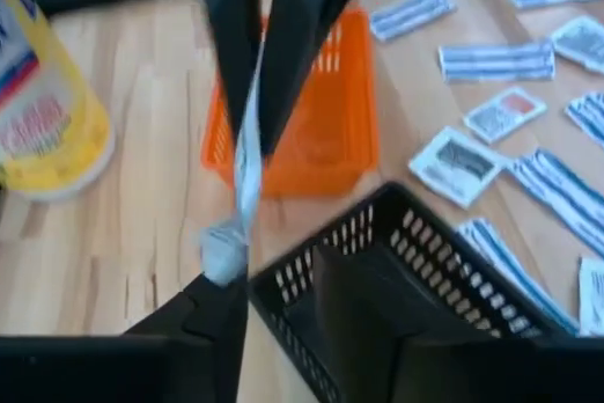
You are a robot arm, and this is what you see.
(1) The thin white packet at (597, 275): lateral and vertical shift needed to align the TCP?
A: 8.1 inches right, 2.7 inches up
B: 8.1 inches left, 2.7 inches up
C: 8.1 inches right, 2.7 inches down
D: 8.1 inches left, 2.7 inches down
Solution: C
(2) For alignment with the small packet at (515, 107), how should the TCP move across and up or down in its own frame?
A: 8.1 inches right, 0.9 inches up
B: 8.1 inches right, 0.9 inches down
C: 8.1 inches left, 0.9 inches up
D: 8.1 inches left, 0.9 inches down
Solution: A
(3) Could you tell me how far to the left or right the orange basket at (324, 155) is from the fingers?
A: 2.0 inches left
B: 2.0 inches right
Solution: B
